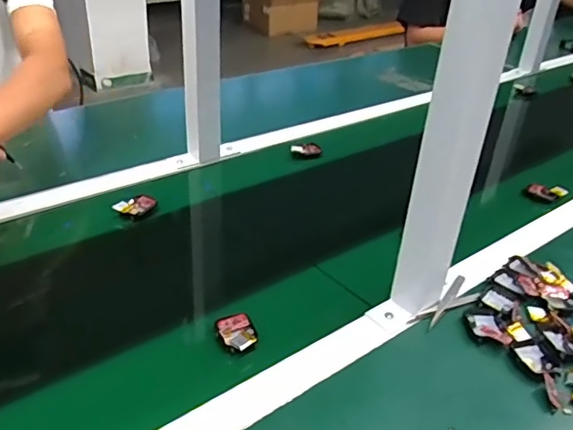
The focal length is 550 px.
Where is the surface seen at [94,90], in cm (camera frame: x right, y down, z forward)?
(-90.7, -58.6, 258.3)

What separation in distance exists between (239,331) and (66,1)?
2422 mm

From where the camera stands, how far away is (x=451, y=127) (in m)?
0.476

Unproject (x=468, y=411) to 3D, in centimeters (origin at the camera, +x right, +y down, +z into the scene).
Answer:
(15.9, 17.2, 48.1)

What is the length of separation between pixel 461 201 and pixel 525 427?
206 mm

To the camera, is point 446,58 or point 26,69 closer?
point 446,58

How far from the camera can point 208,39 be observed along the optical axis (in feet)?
2.502

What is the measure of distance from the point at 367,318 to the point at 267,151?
0.376 meters

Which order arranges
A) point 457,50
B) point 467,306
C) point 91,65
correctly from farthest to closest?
point 91,65 → point 467,306 → point 457,50

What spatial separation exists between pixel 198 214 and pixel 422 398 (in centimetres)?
52.5

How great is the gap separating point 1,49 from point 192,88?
38.2 centimetres

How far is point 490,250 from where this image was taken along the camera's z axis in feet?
5.768

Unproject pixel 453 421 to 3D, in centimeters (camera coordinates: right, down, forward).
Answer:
(14.4, 17.8, 47.3)

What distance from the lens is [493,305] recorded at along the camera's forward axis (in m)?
0.592

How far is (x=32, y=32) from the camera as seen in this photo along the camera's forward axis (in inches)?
31.02

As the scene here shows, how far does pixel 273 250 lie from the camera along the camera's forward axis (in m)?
0.892

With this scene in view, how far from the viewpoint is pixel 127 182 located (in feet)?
2.694

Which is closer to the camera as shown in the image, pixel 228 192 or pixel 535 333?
pixel 535 333

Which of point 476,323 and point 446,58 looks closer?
point 446,58

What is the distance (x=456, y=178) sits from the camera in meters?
0.502

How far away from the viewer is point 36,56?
0.778 metres

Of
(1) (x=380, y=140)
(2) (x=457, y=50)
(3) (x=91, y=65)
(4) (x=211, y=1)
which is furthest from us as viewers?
(3) (x=91, y=65)

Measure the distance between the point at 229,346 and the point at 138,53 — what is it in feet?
8.012
